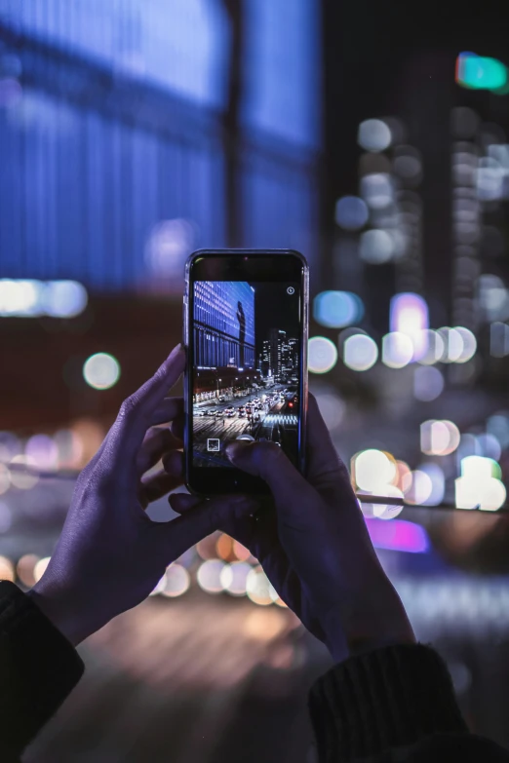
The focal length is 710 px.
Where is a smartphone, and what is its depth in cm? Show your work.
Position in the image: (243, 361)
Edges: (231, 491), (254, 249)
Size in pixels = sqrt((254 - 231)^2 + (491 - 249)^2) = 243 px
Physical size: about 14.2 cm
Distance = focal length * physical size / size in pixels = 710 * 14.2 / 243 = 41.5 cm
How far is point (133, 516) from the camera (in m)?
0.385
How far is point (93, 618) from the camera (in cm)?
37.6
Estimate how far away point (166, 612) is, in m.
0.539
